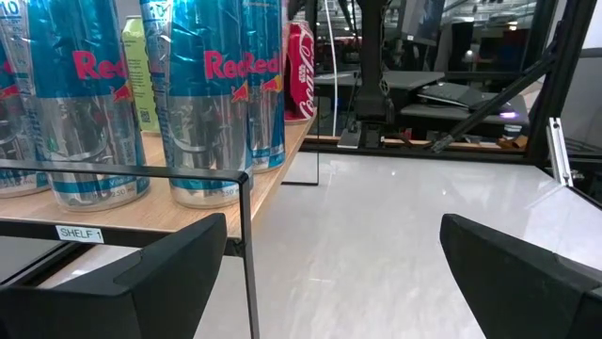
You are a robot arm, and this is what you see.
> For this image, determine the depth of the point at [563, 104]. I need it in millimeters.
around 609 mm
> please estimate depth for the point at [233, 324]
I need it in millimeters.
around 279 mm
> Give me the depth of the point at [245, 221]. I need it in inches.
around 5.8 in
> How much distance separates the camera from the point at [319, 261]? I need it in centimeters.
around 36.4 cm
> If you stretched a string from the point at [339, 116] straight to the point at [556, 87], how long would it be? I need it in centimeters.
around 64.4 cm
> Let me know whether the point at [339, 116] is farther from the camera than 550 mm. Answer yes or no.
yes
